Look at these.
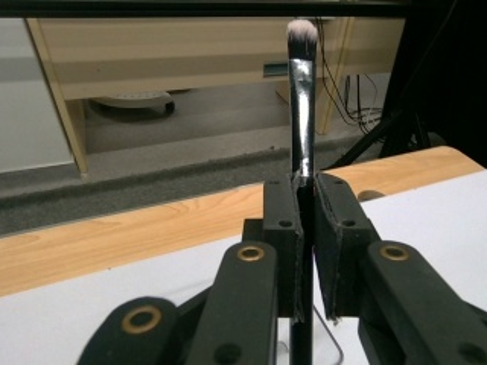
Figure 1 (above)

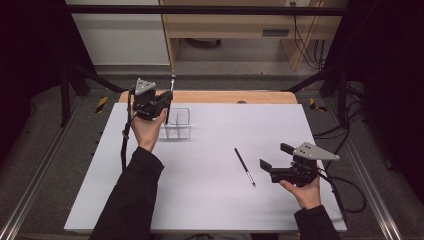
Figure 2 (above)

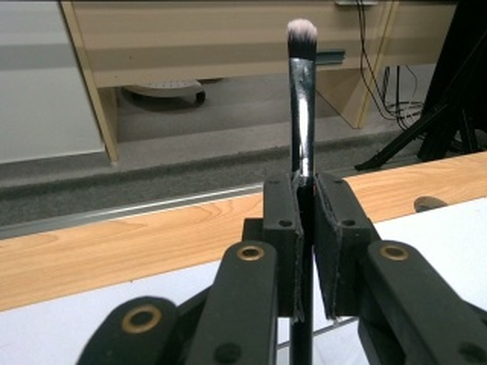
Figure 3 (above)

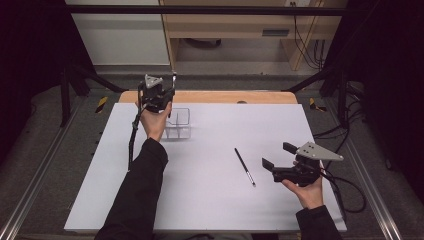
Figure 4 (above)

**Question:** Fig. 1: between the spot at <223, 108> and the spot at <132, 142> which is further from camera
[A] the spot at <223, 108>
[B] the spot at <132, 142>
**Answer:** A

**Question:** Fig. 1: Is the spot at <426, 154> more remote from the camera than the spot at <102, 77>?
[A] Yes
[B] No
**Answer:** B

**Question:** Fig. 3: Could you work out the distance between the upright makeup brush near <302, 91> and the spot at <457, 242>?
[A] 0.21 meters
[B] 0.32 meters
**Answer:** B

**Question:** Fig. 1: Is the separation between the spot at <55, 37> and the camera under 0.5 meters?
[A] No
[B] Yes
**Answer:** A

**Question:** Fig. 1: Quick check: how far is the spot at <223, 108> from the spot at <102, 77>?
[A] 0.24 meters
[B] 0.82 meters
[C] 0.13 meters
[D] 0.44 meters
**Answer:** B

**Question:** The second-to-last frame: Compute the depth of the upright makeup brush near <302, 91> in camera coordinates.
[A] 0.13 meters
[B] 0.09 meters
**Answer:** B

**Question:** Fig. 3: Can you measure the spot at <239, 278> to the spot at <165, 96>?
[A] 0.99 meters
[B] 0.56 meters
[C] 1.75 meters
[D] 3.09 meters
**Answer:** C

